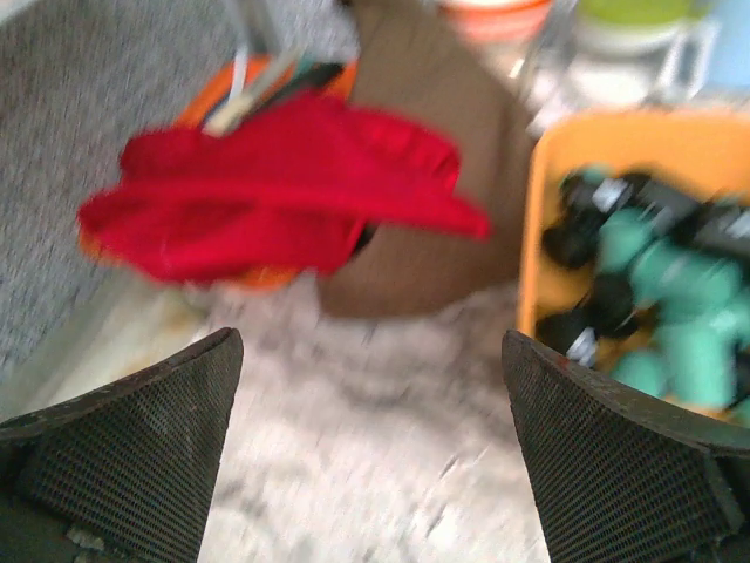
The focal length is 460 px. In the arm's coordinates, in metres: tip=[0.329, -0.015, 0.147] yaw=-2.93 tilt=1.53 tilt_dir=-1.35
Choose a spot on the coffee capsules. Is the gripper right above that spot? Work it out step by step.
Coffee capsules: pixel (668, 294)
Spot straight below the gripper: (396, 460)
Offset right in the image ≈ 0.155 m
Offset up in the image ≈ 0.070 m
Image right, in the arm's axes = (cos(yaw), sin(yaw)) = (cos(-2.93), sin(-2.93)) = (-0.978, -0.210)
Image up, in the arm's axes = (-sin(yaw), cos(yaw)) = (0.210, -0.978)
Move = offset right · image right + offset up · image up = 0.155 · (-0.978, -0.210) + 0.070 · (0.210, -0.978) = (-0.137, -0.101) m
Goal = tip + move = (0.329, -0.015) + (-0.137, -0.101) = (0.192, -0.116) m
Length of the move = √((-0.137)² + (-0.101)²) = 0.170 m
Lined up (within 0.02 m)? 0.170 ≥ 0.02, so no
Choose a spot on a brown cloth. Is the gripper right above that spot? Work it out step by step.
Brown cloth: pixel (463, 135)
Spot straight below the gripper: (396, 460)
Offset right in the image ≈ 0.063 m
Offset up in the image ≈ 0.232 m
Image right, in the arm's axes = (cos(yaw), sin(yaw)) = (cos(-2.93), sin(-2.93)) = (-0.978, -0.210)
Image up, in the arm's axes = (-sin(yaw), cos(yaw)) = (0.210, -0.978)
Move = offset right · image right + offset up · image up = 0.063 · (-0.978, -0.210) + 0.232 · (0.210, -0.978) = (-0.013, -0.240) m
Goal = tip + move = (0.329, -0.015) + (-0.013, -0.240) = (0.316, -0.255) m
Length of the move = √((-0.013)² + (-0.240)²) = 0.240 m
Lined up (within 0.02 m)? 0.240 ≥ 0.02, so no
